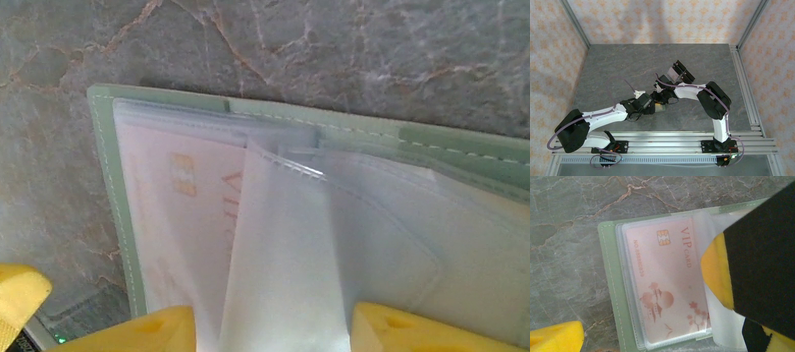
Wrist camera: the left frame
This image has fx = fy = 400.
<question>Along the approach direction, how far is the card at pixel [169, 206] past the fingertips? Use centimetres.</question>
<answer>roughly 3.1 cm</answer>
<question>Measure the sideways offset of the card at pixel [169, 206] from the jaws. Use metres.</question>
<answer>left 0.030 m</answer>
